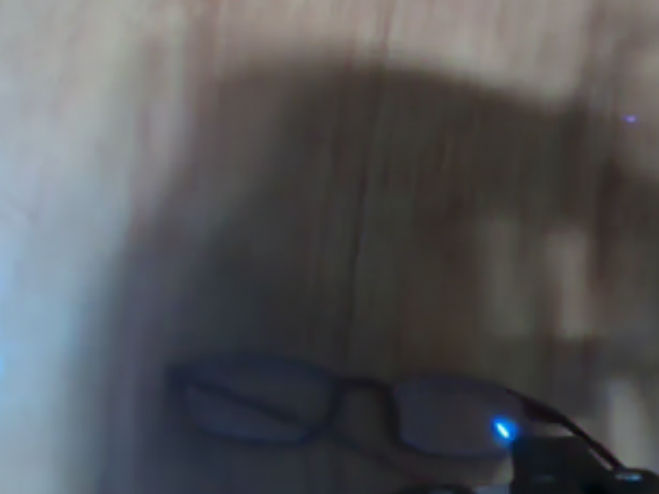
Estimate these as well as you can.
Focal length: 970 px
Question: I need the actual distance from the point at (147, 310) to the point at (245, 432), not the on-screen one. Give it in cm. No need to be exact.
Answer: I get 5 centimetres.

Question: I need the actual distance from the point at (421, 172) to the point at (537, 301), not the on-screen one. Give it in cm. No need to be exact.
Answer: I get 6 centimetres.

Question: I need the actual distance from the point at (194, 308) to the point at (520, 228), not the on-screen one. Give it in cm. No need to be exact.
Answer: I get 12 centimetres.

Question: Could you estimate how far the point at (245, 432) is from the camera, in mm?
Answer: Looks like 321 millimetres.

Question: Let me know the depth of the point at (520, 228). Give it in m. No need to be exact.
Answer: Approximately 0.35 metres.

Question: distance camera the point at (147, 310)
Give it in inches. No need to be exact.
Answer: It's 12 inches away.

